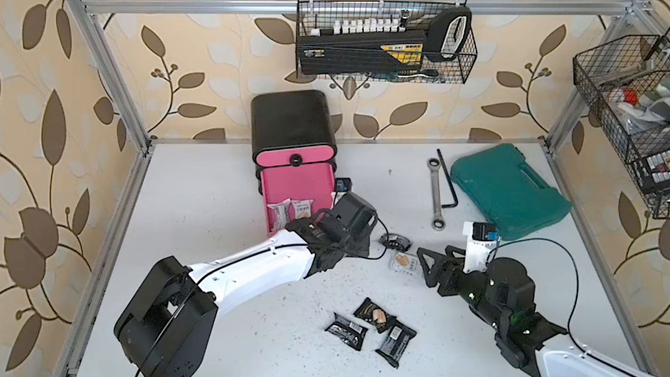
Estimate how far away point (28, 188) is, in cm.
80.4
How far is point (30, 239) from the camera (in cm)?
80.7
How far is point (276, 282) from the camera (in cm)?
57.8
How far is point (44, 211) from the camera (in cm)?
85.2
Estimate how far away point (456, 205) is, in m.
1.09
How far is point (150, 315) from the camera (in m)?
0.48
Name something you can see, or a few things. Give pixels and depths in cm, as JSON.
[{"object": "black cookie packet", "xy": [393, 346], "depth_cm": 85.6}, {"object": "silver ratchet wrench", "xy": [438, 224], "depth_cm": 104.7}, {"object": "black yellow tool box", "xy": [407, 43], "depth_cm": 82.3}, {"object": "black hex key", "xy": [438, 151], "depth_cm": 120.0}, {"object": "green plastic tool case", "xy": [514, 198], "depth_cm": 108.5}]
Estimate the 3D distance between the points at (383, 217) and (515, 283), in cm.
45.7
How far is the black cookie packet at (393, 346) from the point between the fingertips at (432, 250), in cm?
20.5
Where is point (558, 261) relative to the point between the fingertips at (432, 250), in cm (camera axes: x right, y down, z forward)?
17.3, -0.3, -14.0
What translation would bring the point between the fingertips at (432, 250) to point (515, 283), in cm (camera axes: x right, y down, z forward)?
7.0, 1.5, -21.4
